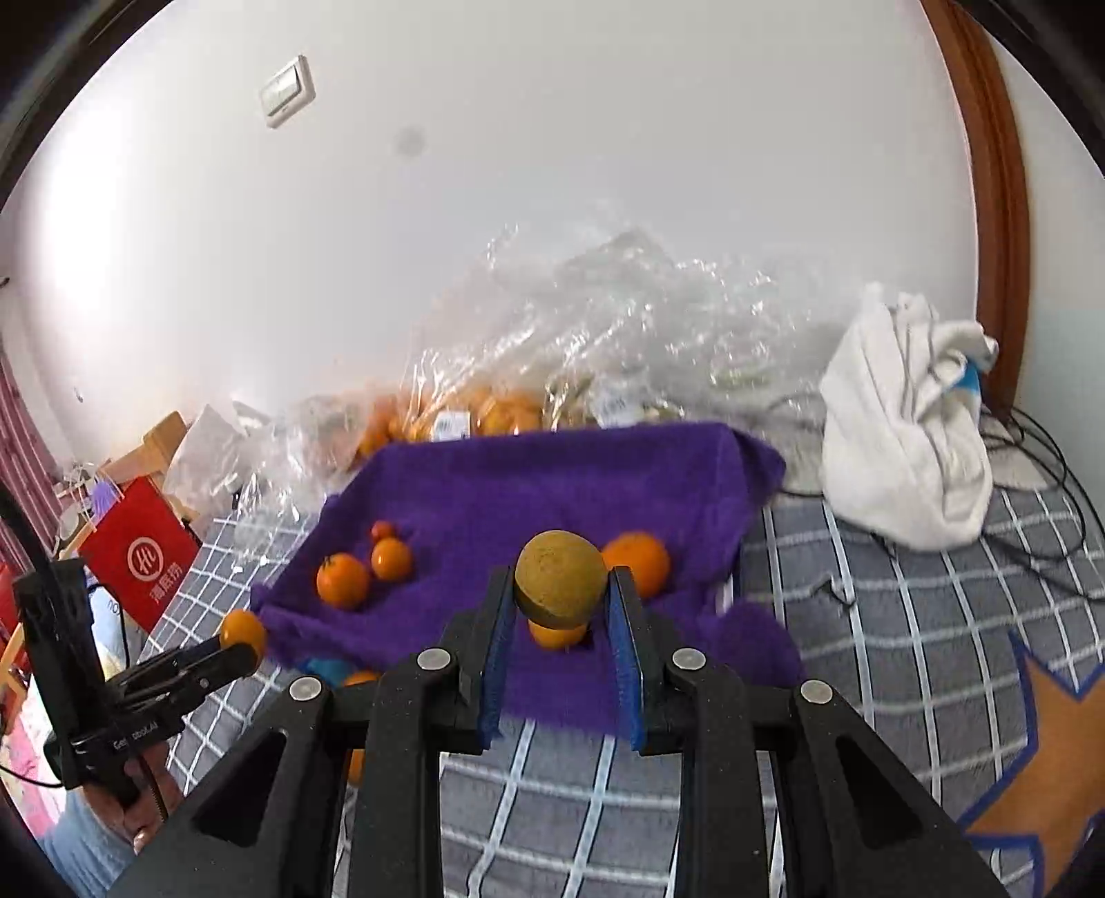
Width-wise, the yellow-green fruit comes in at 24 millimetres.
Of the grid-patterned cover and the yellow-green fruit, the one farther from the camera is the grid-patterned cover.
